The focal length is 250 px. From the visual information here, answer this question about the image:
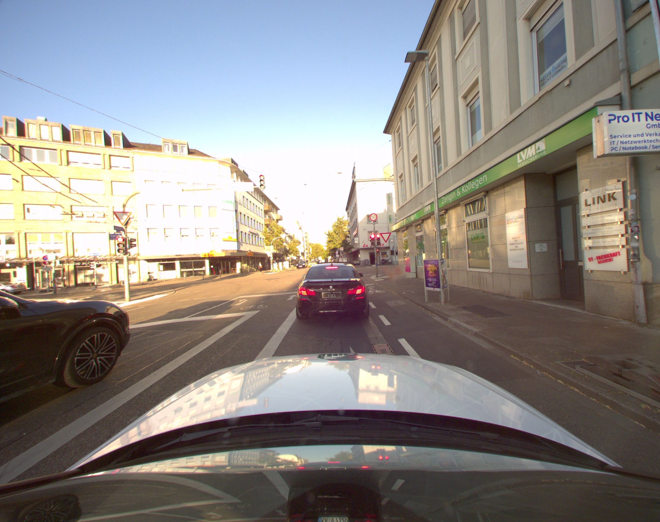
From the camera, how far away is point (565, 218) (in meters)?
6.14

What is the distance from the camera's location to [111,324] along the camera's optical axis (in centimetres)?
370

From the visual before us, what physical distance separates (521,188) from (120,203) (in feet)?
131

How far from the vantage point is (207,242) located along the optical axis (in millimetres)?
34343

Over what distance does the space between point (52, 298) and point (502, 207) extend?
32.1 ft

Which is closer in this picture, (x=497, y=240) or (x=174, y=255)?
(x=497, y=240)

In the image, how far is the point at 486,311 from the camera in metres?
5.65

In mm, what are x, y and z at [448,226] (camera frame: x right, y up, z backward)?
(4907, 1420, -10688)

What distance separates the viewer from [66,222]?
28.4 m

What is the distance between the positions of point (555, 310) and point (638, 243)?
1.80 metres

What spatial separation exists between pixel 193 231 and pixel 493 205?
35.6 meters

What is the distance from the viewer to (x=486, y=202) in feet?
26.0

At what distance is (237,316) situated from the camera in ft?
23.2

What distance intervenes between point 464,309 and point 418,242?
948 centimetres

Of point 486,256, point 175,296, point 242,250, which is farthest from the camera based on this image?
point 242,250

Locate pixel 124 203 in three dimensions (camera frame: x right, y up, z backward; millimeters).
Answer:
(-26079, 6931, -30722)

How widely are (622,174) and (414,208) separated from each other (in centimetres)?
1099

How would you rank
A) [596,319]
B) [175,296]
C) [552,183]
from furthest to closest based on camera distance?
[175,296] > [552,183] > [596,319]

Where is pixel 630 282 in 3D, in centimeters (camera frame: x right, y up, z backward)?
(492, -38, -411)

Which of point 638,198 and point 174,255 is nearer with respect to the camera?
point 638,198

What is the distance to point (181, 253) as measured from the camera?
33016mm

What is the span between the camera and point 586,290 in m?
4.96
